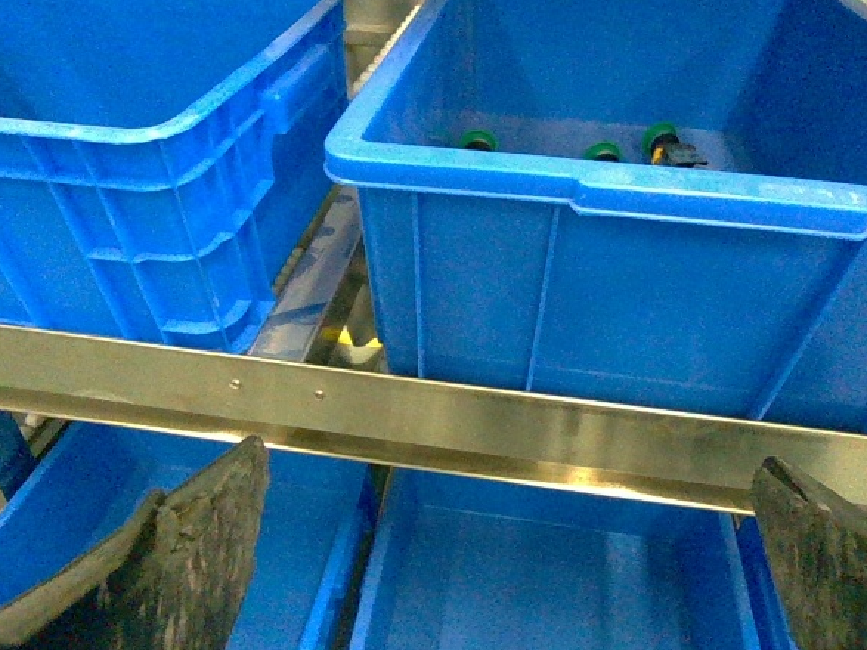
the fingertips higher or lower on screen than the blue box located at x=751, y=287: Lower
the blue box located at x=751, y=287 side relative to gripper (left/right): Right
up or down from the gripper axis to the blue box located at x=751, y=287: Down
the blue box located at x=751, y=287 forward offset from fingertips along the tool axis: 18 centimetres
